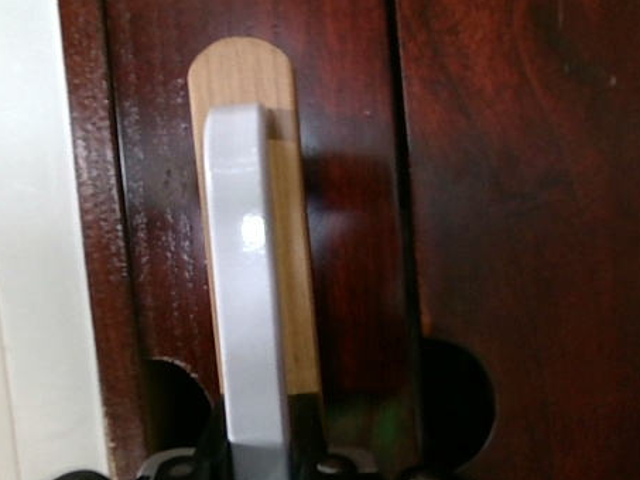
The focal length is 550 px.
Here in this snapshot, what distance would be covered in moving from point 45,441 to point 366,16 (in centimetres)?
15.5

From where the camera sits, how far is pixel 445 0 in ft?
0.479

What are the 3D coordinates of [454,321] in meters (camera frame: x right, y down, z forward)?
(0.038, 0.023, 0.156)

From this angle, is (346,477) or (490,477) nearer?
(346,477)

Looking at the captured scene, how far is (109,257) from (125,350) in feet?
0.091

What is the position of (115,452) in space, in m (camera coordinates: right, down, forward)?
(-0.061, 0.064, 0.164)

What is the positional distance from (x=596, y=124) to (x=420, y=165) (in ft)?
0.160

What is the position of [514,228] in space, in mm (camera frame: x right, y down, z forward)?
(54, -3, 153)

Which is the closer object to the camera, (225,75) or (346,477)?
(346,477)

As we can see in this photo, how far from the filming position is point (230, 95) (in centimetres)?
14.7

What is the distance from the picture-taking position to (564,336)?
0.156 metres

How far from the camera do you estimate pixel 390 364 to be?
0.158 m

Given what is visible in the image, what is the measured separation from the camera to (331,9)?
147 mm

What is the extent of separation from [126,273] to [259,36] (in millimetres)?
77

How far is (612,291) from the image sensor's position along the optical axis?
0.508 ft

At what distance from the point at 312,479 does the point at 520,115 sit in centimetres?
10.6

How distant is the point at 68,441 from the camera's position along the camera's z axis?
0.164m

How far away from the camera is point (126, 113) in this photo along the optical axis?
0.497 ft

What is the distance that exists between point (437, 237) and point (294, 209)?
4.1 cm

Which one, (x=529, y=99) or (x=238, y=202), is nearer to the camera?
(x=238, y=202)

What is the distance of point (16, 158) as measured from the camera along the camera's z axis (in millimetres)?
154
